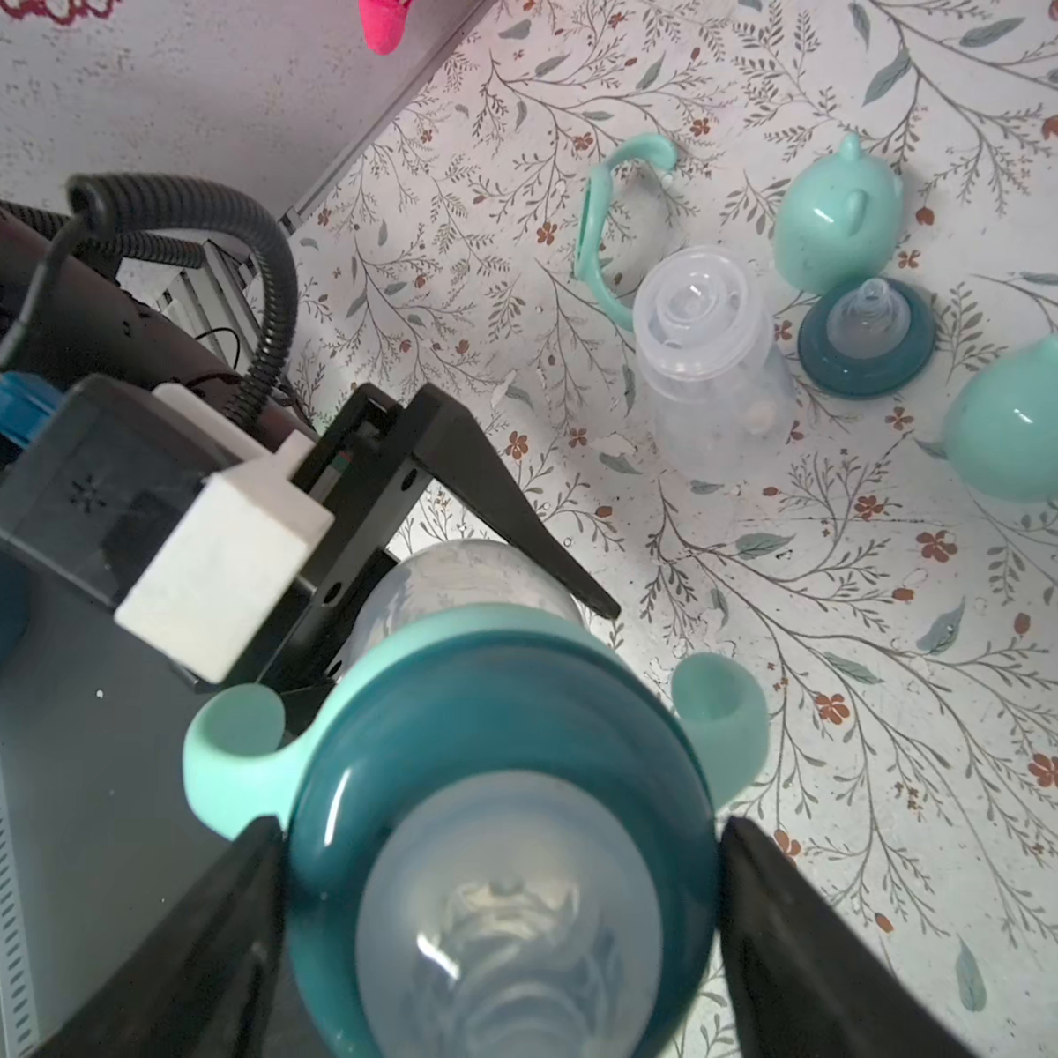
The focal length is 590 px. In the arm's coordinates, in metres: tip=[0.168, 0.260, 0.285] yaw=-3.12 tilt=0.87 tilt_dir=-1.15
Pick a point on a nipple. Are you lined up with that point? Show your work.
Nipple: at (503, 925)
Where the gripper would land if lowered straight down: (505, 856)
Offset right in the image: about 0.009 m
Offset up in the image: about -0.003 m
Image right, in the arm's axes = (cos(yaw), sin(yaw)) = (cos(-3.12), sin(-3.12)) = (-1.000, -0.022)
Image up, in the arm's axes = (-sin(yaw), cos(yaw)) = (0.022, -1.000)
Move = offset right * image right + offset up * image up = 0.009 * (-1.000, -0.022) + (-0.003) * (0.022, -1.000) = (-0.009, 0.003) m
Target = tip + move = (0.168, 0.260) + (-0.009, 0.003) = (0.159, 0.263) m
Distance to move = sqrt((-0.009)^2 + 0.003^2) = 0.009 m
Lined up (within 0.02 m)? 0.009 < 0.02, so yes
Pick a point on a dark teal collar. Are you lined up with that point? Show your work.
Dark teal collar: at (488, 703)
Where the gripper would land if lowered straight down: (505, 856)
Offset right in the image: about 0.007 m (as if seen from straight overhead; perspective puts the point's pixel left of the landing spot)
Offset up in the image: about 0.021 m
Image right, in the arm's axes = (cos(yaw), sin(yaw)) = (cos(-3.12), sin(-3.12)) = (-1.000, -0.022)
Image up, in the arm's axes = (-sin(yaw), cos(yaw)) = (0.022, -1.000)
Move = offset right * image right + offset up * image up = 0.007 * (-1.000, -0.022) + 0.021 * (0.022, -1.000) = (-0.007, -0.021) m
Target = tip + move = (0.168, 0.260) + (-0.007, -0.021) = (0.161, 0.239) m
Distance to move = sqrt((-0.007)^2 + (-0.021)^2) = 0.022 m
Lined up (within 0.02 m)? 0.022 >= 0.02, so no
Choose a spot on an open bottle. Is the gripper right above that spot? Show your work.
Open bottle: at (709, 356)
Where the gripper would land if lowered straight down: (505, 856)
Offset right in the image: about 0.031 m
Offset up in the image: about 0.153 m
Image right, in the arm's axes = (cos(yaw), sin(yaw)) = (cos(-3.12), sin(-3.12)) = (-1.000, -0.022)
Image up, in the arm's axes = (-sin(yaw), cos(yaw)) = (0.022, -1.000)
Move = offset right * image right + offset up * image up = 0.031 * (-1.000, -0.022) + 0.153 * (0.022, -1.000) = (-0.028, -0.154) m
Target = tip + move = (0.168, 0.260) + (-0.028, -0.154) = (0.140, 0.106) m
Distance to move = sqrt((-0.028)^2 + (-0.154)^2) = 0.157 m
Lined up (within 0.02 m)? 0.157 >= 0.02, so no
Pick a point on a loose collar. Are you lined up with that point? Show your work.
Loose collar: at (868, 338)
Where the gripper would land if lowered straight down: (505, 856)
Offset right in the image: about 0.105 m
Offset up in the image: about 0.206 m
Image right, in the arm's axes = (cos(yaw), sin(yaw)) = (cos(-3.12), sin(-3.12)) = (-1.000, -0.022)
Image up, in the arm's axes = (-sin(yaw), cos(yaw)) = (0.022, -1.000)
Move = offset right * image right + offset up * image up = 0.105 * (-1.000, -0.022) + 0.206 * (0.022, -1.000) = (-0.100, -0.208) m
Target = tip + move = (0.168, 0.260) + (-0.100, -0.208) = (0.068, 0.052) m
Distance to move = sqrt((-0.100)^2 + (-0.208)^2) = 0.231 m
Lined up (within 0.02 m)? 0.231 >= 0.02, so no
